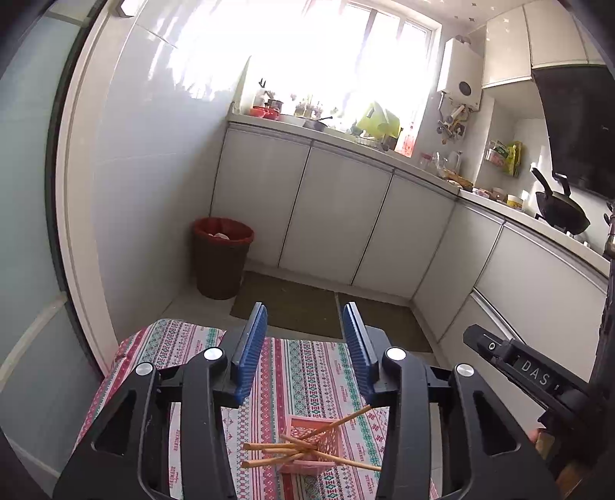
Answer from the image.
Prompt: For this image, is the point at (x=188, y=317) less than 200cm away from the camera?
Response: yep

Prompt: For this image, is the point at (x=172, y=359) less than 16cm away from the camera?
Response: nope

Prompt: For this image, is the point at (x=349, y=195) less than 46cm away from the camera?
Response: nope

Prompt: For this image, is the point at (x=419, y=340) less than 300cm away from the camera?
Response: yep

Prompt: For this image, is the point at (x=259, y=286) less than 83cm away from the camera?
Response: nope

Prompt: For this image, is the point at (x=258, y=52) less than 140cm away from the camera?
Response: yep

